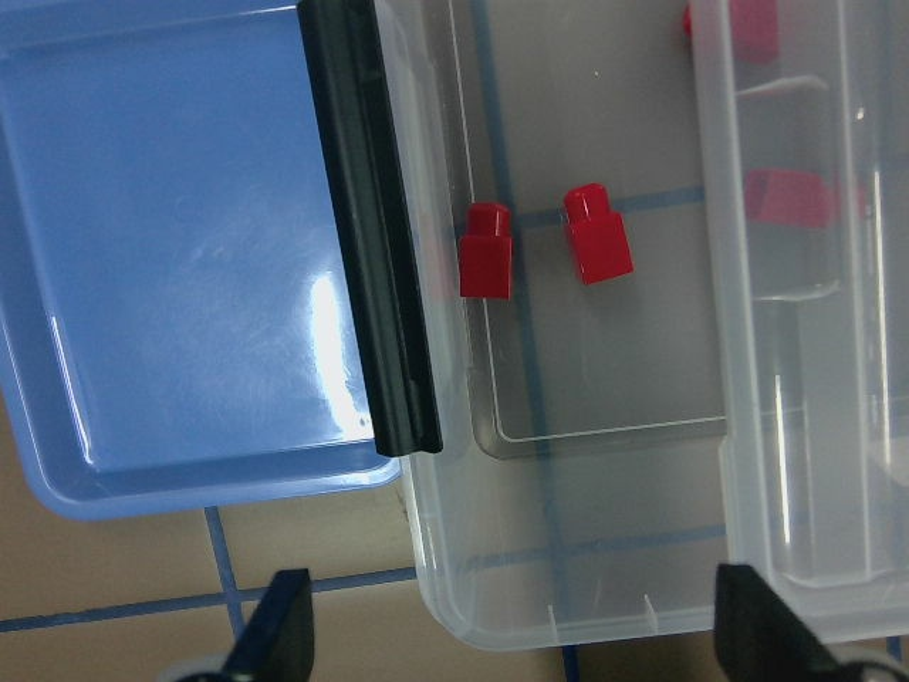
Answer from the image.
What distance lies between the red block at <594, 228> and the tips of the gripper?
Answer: approx. 10.6 in
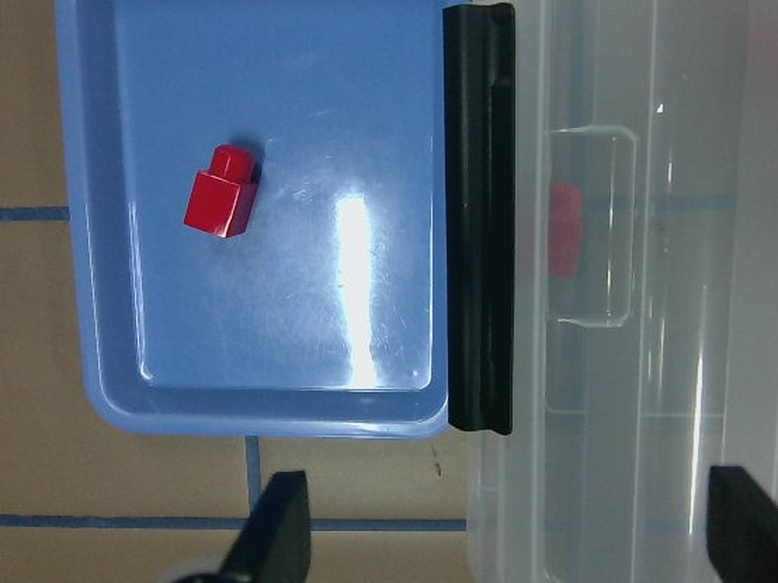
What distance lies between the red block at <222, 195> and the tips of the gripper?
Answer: approx. 12.5 in
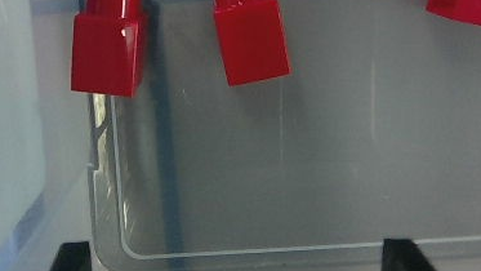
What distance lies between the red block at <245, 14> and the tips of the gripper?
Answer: approx. 5.4 in
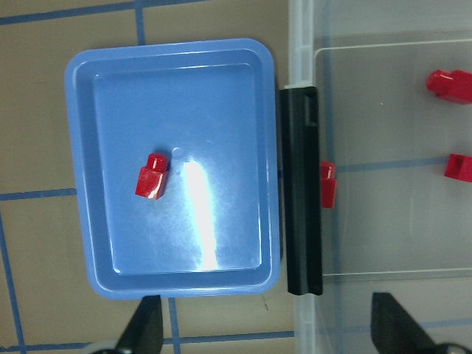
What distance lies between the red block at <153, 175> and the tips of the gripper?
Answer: approx. 12.1 in
